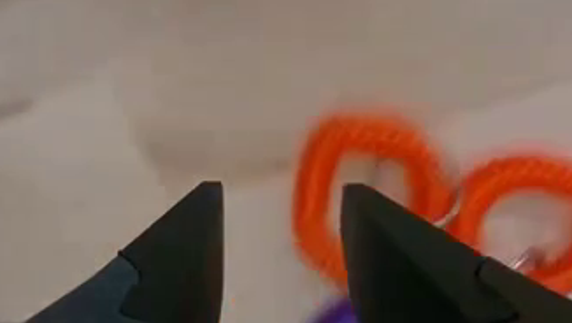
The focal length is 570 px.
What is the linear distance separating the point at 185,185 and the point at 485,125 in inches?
3.63

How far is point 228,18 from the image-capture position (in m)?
0.150

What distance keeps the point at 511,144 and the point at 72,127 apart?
5.18 inches

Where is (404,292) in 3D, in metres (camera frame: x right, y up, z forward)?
(0.016, -0.018, 0.080)

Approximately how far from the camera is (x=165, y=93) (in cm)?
16.1

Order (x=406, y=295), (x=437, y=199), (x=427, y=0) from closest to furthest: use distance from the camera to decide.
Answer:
1. (x=406, y=295)
2. (x=427, y=0)
3. (x=437, y=199)

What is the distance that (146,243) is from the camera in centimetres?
7.7

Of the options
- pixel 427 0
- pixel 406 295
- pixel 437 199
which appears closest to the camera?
pixel 406 295

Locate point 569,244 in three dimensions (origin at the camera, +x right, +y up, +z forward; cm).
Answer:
(9.3, -2.7, 19.6)

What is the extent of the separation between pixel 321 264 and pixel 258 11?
0.089 m

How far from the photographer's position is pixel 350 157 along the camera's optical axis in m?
0.173

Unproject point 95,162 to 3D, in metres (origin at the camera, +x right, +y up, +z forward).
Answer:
(-0.059, 0.000, 0.173)

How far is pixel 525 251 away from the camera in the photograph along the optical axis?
198 millimetres

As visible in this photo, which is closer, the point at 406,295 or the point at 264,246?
the point at 406,295

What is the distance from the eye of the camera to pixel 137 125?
166 mm

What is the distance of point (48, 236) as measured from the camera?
18.8 centimetres

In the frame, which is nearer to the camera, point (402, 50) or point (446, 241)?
point (446, 241)

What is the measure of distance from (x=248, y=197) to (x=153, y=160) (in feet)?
0.105

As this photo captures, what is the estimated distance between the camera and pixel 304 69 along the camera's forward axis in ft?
0.522

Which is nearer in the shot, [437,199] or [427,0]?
[427,0]

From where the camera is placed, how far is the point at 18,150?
0.169 m

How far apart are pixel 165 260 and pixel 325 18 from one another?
9.7 cm
